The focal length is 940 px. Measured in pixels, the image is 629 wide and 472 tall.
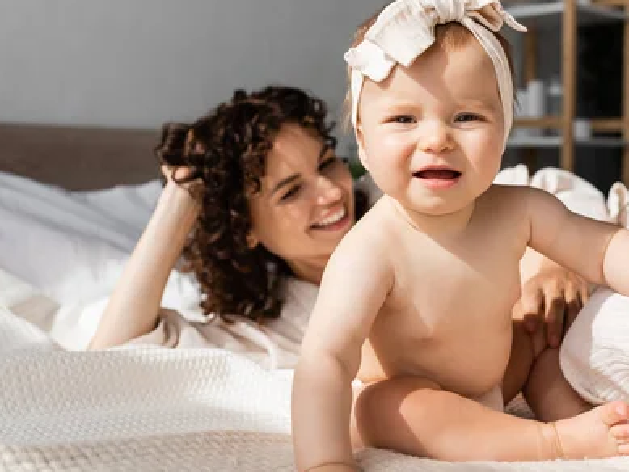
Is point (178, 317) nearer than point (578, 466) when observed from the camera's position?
No

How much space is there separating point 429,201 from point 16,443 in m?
0.43

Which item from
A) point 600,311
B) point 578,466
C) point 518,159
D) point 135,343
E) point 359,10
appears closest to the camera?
point 578,466

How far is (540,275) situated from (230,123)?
523 millimetres

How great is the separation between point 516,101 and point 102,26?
5.25ft

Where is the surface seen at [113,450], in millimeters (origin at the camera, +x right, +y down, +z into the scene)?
(-181, 193, 849)

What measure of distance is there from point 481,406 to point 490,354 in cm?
7

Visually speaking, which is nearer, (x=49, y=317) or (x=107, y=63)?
(x=49, y=317)

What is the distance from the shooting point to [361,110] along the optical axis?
0.90m

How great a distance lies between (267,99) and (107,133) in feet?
2.85

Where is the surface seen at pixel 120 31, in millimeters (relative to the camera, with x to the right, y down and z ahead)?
(-491, -518, 2367)

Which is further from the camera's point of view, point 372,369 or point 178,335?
point 178,335

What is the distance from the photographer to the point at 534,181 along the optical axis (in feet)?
4.84

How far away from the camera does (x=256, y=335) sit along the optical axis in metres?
1.43

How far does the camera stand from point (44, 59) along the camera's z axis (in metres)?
2.19

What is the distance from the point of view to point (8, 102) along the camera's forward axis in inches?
83.4

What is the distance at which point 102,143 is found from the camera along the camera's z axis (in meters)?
2.20

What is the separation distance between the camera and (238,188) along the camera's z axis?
1.44 m

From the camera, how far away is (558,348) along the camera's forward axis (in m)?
1.11

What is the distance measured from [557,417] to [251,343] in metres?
0.53

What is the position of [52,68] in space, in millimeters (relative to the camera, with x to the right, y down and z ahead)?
(-620, -396, 2211)

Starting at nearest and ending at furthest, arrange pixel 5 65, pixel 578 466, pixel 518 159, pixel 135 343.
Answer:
pixel 578 466 < pixel 135 343 < pixel 5 65 < pixel 518 159

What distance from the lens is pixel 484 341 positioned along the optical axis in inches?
37.4
